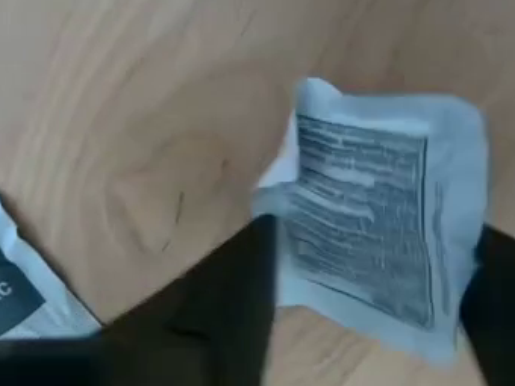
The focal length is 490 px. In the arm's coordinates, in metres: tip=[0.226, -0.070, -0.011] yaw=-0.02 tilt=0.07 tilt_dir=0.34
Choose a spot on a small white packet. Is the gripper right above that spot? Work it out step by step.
Small white packet: at (373, 182)
Going straight down, the gripper lands at: (356, 230)
Error right in the image ≈ 0.000 m
Error up in the image ≈ 0.018 m
Image right, in the arm's axes = (cos(yaw), sin(yaw)) = (cos(-0.02), sin(-0.02)) = (1.000, -0.020)
Image up, in the arm's axes = (-sin(yaw), cos(yaw)) = (0.020, 1.000)
Move = error right × image right + error up × image up = 0.000 × (1.000, -0.020) + 0.018 × (0.020, 1.000) = (0.000, 0.018) m
Goal = tip + move = (0.226, -0.070) + (0.000, 0.018) = (0.226, -0.052) m
Length of the move = √(0.000² + 0.018²) = 0.018 m
Lined up (within 0.02 m)? 0.018 < 0.02, so yes
